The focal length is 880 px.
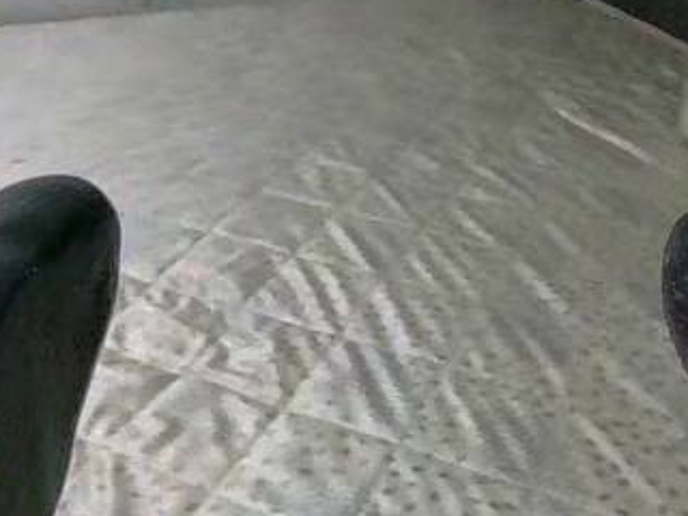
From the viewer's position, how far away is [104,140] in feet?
3.45

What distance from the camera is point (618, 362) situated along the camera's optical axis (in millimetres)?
741

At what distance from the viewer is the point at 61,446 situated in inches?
3.59

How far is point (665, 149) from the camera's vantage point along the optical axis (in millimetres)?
1079

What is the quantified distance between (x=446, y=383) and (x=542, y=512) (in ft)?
0.45

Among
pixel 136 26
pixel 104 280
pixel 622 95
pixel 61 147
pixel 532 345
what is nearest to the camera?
pixel 104 280

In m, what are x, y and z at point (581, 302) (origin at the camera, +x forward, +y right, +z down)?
(0.812, 0.218, 0.039)

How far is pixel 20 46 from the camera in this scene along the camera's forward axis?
1.31 m

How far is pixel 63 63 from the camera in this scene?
1.26 metres

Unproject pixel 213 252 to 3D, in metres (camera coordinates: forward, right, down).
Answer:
(0.863, -0.127, -0.006)

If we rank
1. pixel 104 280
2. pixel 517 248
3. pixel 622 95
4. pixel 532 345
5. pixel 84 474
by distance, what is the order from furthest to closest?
1. pixel 622 95
2. pixel 517 248
3. pixel 532 345
4. pixel 84 474
5. pixel 104 280

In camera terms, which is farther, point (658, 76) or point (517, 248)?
point (658, 76)

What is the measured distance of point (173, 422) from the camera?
0.67m

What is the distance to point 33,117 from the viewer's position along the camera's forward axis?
1106 mm

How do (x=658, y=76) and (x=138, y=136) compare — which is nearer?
(x=138, y=136)

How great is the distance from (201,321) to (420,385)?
7.92 inches

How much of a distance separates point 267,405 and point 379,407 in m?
0.09

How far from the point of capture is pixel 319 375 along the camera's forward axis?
718 mm

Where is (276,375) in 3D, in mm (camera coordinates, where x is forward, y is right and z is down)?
(718, -54, 93)

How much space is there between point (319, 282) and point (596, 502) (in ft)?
1.05

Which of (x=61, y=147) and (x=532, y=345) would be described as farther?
(x=61, y=147)

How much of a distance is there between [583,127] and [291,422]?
0.64 meters
